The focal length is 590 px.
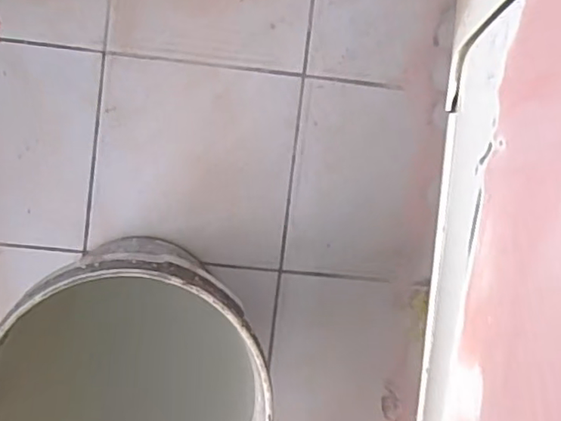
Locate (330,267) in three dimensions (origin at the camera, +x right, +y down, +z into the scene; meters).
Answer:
(0.079, 0.090, 0.971)

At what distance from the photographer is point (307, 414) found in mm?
1000

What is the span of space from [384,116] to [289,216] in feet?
0.719

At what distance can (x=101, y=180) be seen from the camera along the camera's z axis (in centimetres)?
87.3

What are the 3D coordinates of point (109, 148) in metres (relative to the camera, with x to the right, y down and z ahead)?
(-0.260, -0.094, 0.869)

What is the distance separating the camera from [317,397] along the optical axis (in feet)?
3.272

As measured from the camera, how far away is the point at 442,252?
68.3 centimetres

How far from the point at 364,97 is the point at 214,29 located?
0.261 m

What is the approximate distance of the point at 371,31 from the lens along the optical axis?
938 mm

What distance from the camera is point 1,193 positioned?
85.2 centimetres

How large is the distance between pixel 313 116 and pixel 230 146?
5.43 inches

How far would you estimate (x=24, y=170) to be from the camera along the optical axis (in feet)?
2.787

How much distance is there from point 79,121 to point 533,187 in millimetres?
633

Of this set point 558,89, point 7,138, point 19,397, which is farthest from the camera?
point 7,138

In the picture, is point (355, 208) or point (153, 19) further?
point (355, 208)

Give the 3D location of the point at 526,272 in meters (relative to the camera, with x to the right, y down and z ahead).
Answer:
(0.183, 0.046, 0.470)

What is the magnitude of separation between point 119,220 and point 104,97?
7.36 inches

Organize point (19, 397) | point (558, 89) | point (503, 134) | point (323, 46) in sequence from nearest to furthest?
point (558, 89) → point (503, 134) → point (19, 397) → point (323, 46)

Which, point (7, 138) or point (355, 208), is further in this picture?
point (355, 208)

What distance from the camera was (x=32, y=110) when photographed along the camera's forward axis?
83.6cm

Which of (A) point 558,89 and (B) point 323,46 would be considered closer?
(A) point 558,89

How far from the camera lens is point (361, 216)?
0.967 metres

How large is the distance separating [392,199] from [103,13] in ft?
1.757
